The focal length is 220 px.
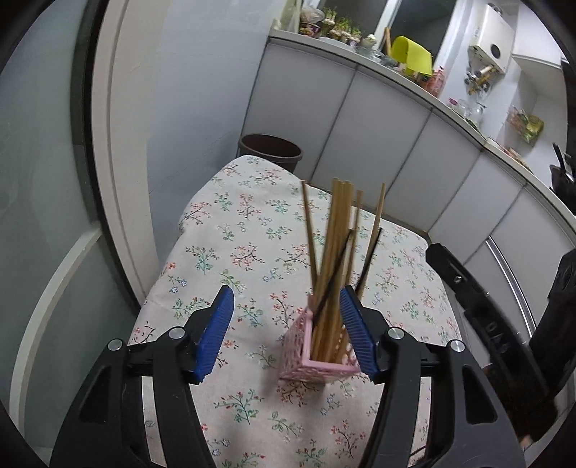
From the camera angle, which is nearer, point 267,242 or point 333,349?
point 333,349

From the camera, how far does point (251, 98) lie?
861 millimetres

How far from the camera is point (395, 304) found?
1.258 ft

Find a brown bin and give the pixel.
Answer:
[272,149]

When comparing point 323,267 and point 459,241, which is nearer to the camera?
point 323,267

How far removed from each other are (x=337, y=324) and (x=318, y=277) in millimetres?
63

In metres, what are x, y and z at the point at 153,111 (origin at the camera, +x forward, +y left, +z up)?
(0.320, 0.258, 0.239)

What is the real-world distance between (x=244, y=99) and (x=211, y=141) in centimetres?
29.7

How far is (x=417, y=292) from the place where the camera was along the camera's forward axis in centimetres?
42.3

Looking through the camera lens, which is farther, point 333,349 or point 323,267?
point 333,349

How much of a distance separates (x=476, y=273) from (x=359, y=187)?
0.74m

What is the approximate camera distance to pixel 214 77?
0.48m

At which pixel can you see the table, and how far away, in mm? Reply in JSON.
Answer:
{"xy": [223, 252], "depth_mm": 347}

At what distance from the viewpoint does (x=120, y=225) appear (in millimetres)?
183

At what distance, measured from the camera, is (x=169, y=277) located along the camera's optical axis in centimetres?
26.2

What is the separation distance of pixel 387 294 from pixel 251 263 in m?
0.27

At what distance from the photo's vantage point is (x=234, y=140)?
36.33 inches

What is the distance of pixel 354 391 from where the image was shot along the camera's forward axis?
0.801 feet

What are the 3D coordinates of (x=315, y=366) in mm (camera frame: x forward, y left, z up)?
(171, -24, -115)
